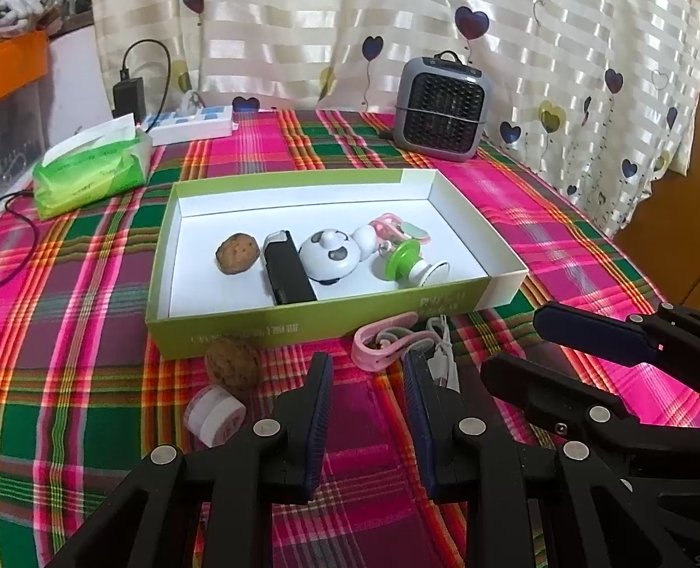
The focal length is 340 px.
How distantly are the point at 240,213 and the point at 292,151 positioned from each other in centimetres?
15.3

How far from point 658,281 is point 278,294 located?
41.93 inches

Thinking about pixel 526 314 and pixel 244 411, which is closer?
pixel 244 411

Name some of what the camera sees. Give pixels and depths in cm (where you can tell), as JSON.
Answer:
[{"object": "small white round tub", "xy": [213, 415], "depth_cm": 13.5}, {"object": "black charger", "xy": [127, 94], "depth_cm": 33.9}, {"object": "grey mini heater", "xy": [442, 108], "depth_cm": 38.0}, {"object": "pink clip", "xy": [396, 229], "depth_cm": 25.6}, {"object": "white cable", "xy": [442, 357]}, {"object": "brown walnut", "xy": [237, 253], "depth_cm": 21.6}]

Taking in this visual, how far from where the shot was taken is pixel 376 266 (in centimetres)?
25.2

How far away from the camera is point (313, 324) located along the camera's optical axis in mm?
186

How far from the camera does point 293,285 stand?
197mm

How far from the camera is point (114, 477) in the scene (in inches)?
4.78

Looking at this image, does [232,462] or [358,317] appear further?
[358,317]

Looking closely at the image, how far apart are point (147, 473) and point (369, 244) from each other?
0.661 ft

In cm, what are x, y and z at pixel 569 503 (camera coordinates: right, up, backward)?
(4.4, -4.6, -4.9)

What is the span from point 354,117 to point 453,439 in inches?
21.68

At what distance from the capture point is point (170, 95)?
42.5 cm

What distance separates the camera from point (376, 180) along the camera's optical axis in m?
0.302

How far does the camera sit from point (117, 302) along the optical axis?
199mm

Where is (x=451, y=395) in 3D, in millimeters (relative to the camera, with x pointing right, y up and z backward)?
(29, -32, -92)

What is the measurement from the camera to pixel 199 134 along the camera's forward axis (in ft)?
1.302

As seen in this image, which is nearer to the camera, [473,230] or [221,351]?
[221,351]
